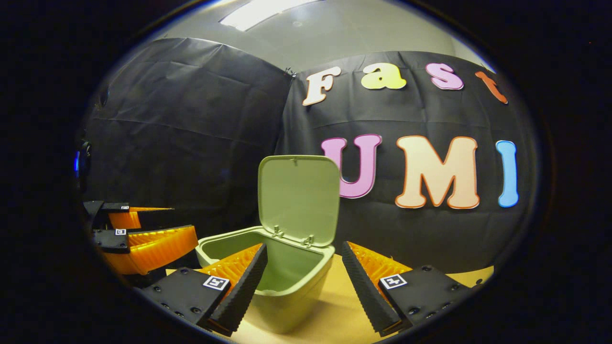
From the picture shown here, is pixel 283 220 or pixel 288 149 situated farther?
pixel 288 149

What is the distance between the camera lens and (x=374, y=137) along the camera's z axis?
0.603 m

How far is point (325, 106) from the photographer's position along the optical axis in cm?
78.6

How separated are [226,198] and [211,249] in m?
0.557

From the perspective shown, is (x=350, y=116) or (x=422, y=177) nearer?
(x=422, y=177)

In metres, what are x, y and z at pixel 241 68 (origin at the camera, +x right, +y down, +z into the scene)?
(-0.411, -0.785, 0.664)

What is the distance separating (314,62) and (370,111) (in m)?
0.807

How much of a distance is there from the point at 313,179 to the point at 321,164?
37 millimetres

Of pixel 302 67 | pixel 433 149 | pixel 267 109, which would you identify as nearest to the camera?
pixel 433 149

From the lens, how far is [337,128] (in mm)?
734

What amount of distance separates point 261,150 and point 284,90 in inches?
21.78

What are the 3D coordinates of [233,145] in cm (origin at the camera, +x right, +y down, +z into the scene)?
(-39.1, -19.1, 73.7)

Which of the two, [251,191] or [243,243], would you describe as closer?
[243,243]

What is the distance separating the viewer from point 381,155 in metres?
0.589

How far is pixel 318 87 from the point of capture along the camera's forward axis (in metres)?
0.830

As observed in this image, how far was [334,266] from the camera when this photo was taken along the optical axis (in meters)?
0.555

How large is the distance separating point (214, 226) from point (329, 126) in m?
0.899

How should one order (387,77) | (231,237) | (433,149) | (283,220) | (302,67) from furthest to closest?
(302,67)
(387,77)
(433,149)
(283,220)
(231,237)

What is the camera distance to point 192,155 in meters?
0.604

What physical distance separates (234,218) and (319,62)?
1.421m

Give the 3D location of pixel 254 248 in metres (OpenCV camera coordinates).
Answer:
(-0.054, 0.085, 0.134)

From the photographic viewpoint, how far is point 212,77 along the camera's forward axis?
1.797 feet

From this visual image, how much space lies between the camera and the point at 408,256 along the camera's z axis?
457mm
